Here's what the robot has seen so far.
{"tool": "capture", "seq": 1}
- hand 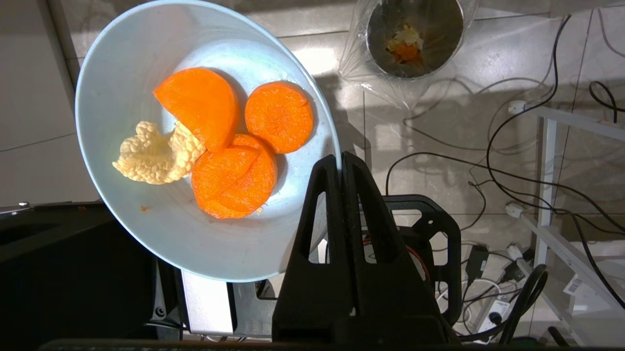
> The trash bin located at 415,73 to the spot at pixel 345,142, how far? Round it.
36 cm.
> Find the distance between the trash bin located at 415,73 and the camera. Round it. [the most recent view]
74 cm.
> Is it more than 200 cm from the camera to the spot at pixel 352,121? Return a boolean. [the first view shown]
False
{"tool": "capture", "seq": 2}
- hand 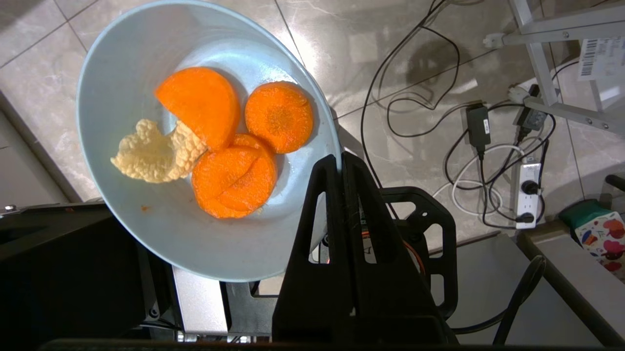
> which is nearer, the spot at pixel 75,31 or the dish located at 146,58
The dish located at 146,58.
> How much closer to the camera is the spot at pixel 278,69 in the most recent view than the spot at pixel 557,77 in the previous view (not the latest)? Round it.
75 cm.
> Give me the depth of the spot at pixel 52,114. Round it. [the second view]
106 cm.
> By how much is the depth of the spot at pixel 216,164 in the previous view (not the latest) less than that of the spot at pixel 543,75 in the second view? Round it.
54 cm.
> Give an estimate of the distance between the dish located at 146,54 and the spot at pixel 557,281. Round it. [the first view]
129 cm.
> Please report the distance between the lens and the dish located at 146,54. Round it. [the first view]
14 cm.
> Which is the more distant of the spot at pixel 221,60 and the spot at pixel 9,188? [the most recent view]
The spot at pixel 9,188.
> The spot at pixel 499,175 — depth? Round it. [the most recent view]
95 cm.
